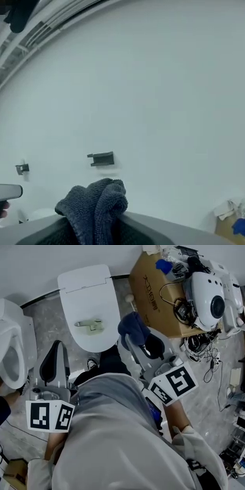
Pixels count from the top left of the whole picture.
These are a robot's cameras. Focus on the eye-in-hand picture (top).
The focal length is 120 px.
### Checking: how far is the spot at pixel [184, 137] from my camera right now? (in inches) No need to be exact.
29 inches

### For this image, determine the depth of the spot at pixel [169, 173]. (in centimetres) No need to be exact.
72 centimetres

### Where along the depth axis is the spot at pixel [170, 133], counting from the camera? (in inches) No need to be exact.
30 inches

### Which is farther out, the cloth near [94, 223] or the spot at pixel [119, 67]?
the spot at pixel [119, 67]

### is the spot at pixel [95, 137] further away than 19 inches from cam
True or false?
true

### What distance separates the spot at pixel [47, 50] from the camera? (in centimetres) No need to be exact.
121 centimetres

